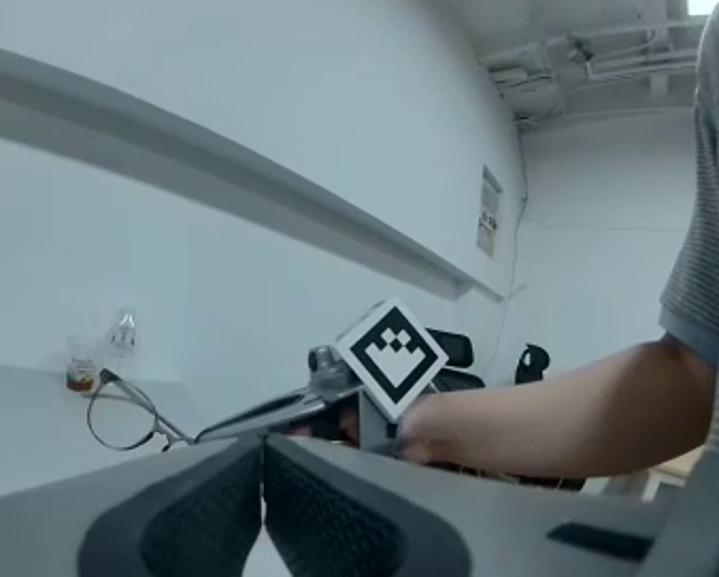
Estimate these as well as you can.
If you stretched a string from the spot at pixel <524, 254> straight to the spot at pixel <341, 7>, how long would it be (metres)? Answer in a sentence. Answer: They're about 2.24m apart.
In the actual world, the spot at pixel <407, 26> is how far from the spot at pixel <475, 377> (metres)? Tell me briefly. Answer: Somewhere around 1.70m.
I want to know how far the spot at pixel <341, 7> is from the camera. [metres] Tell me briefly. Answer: Looks like 1.01m.
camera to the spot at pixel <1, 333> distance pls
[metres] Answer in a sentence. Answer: It's roughly 0.46m from the lens.
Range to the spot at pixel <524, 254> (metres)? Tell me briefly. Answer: 2.62m or so.
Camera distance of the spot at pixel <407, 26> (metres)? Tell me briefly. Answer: Around 1.35m.
